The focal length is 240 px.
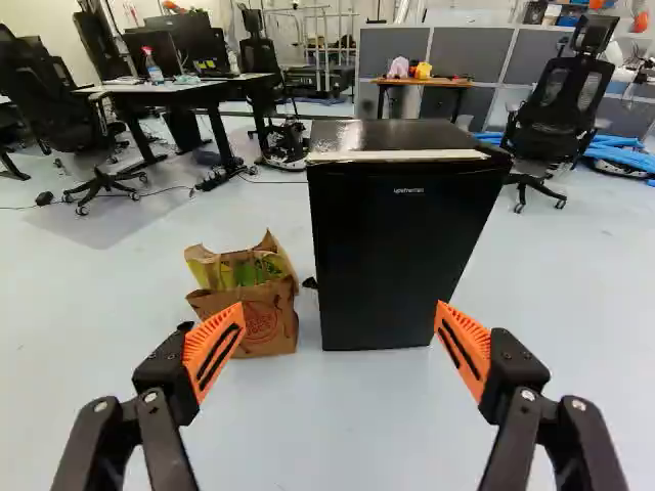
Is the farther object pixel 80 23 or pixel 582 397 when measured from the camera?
pixel 80 23

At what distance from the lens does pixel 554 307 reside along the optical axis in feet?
3.938

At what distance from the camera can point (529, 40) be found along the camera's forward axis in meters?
2.414

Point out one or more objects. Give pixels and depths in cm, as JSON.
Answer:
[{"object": "small wooden table", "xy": [422, 83], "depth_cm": 251.3}, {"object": "fridge", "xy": [398, 246], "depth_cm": 67.4}, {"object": "open brown paper bag", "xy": [256, 312], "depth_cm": 93.1}]

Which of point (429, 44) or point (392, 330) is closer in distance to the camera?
point (392, 330)

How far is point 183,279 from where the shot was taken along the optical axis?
1.366m

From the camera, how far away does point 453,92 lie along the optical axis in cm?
283.7

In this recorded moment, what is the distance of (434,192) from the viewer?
1.881ft

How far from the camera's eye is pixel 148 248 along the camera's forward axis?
1584 mm

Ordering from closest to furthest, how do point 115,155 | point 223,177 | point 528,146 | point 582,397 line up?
point 582,397 → point 528,146 → point 223,177 → point 115,155

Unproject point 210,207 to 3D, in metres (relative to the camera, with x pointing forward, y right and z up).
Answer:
(1.984, -1.038, 0.390)

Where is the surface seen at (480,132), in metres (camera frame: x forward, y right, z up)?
(3.042, 1.787, 1.537)

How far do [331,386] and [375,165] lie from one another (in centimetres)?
81.2

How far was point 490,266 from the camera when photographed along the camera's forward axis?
1.425m

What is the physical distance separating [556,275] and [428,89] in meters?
2.649

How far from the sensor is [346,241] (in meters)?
0.658

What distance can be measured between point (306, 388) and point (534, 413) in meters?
0.963

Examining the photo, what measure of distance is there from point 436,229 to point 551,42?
3336 mm
